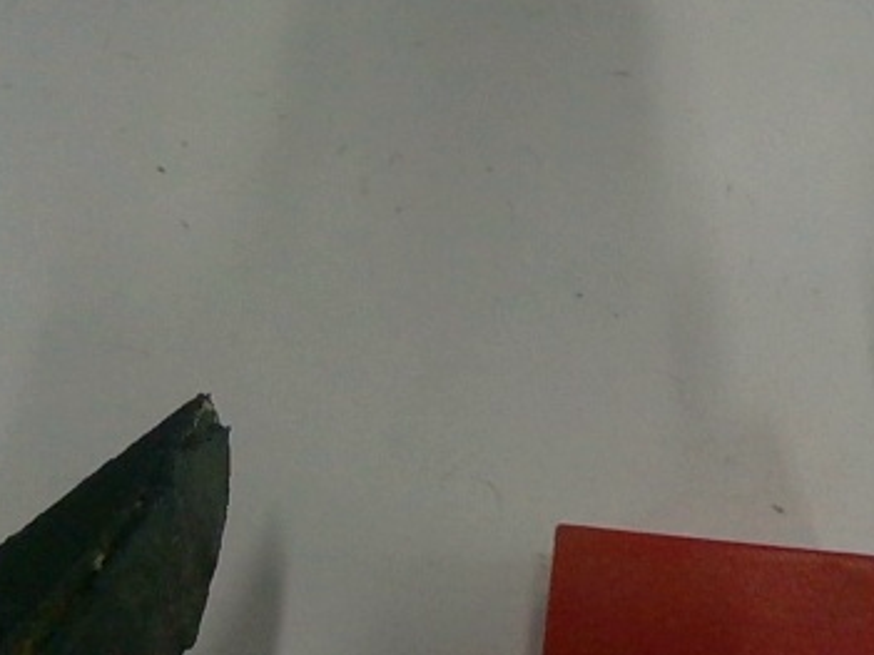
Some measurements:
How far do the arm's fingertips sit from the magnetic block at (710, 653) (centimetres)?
2.2 cm.
